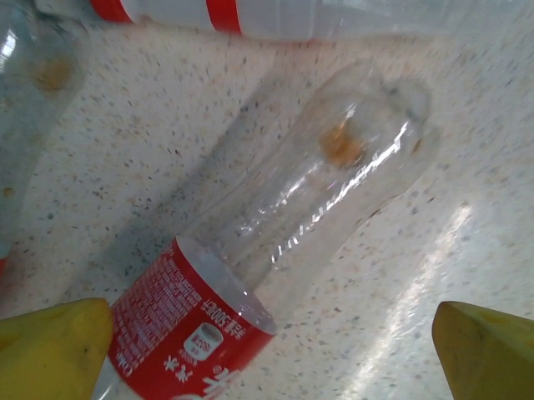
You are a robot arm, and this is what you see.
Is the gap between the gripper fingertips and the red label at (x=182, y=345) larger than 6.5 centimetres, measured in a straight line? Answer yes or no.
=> no
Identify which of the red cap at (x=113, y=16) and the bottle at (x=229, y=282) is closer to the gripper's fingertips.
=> the bottle
